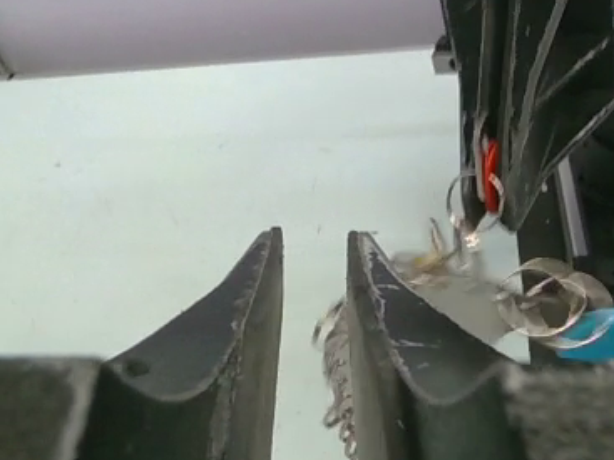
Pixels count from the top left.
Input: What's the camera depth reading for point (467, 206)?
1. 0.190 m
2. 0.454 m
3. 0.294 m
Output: 1
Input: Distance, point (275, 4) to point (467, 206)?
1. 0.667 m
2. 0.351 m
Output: 1
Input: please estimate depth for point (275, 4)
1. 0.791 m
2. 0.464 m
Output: 1
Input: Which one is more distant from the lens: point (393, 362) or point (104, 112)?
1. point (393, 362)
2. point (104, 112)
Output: 2
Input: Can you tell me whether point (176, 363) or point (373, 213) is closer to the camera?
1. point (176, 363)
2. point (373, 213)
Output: 1
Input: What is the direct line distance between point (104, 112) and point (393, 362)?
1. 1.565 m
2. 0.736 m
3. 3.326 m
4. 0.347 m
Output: 2
